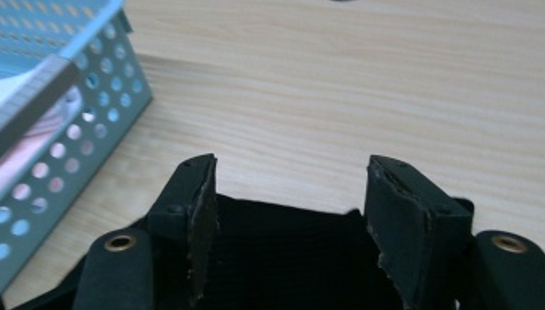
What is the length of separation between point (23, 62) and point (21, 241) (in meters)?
0.202

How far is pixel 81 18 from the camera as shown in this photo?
24.4 cm

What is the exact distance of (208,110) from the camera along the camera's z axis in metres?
0.266

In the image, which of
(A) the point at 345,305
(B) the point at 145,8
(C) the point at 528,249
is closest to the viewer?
(C) the point at 528,249

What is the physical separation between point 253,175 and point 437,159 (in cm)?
11.4

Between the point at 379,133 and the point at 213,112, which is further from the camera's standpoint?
the point at 213,112

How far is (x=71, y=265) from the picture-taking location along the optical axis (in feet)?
0.653

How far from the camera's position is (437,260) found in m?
0.072

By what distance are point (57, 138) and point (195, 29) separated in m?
0.183

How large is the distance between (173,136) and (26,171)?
0.311ft

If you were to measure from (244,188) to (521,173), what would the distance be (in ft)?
0.533

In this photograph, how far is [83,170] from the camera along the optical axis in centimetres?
22.6

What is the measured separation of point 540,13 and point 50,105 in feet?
1.192

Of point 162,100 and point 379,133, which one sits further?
point 162,100

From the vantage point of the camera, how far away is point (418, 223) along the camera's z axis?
74 millimetres

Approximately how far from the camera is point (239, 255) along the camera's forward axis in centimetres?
17.7

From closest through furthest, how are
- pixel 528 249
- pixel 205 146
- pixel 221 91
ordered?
pixel 528 249
pixel 205 146
pixel 221 91

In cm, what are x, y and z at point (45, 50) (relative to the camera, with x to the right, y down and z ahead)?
(-19.2, -8.8, 28.9)

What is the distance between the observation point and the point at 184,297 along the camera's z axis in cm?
7.5

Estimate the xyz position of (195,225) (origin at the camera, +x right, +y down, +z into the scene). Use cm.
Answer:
(-1.7, 1.5, 7.6)

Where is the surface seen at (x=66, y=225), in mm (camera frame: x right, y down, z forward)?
(-131, 45, 217)

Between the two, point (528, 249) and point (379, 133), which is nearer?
point (528, 249)

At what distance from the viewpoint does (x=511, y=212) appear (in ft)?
0.630
